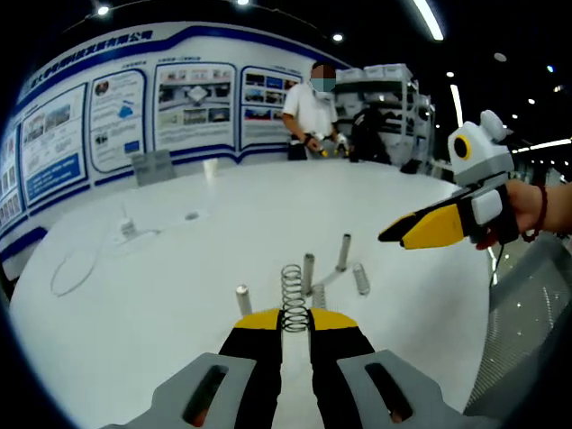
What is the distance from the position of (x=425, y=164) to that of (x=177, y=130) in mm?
3858

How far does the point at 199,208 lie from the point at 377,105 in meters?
3.934

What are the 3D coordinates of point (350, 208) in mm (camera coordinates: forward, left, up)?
(500, -176, 16)

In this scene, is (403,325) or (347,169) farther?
(347,169)

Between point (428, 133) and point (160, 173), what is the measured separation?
389.8 cm

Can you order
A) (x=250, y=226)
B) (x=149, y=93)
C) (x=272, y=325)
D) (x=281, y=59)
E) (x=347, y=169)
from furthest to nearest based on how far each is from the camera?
(x=281, y=59), (x=149, y=93), (x=347, y=169), (x=250, y=226), (x=272, y=325)

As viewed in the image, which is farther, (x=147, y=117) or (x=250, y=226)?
(x=147, y=117)

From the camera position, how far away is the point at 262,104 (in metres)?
2.153

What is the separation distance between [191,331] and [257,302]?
0.293ft

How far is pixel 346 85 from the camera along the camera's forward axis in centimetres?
216.4

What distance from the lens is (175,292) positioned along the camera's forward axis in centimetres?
21.6

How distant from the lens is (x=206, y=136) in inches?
75.09

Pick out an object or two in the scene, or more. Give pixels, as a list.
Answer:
- held spring (293, 295)

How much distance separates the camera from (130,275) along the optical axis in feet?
0.749

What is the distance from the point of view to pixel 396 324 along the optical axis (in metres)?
0.170

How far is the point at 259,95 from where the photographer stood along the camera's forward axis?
2082 millimetres

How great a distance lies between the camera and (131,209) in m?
0.492

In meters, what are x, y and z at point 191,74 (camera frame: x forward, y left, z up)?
(1.471, 1.035, 1.526)
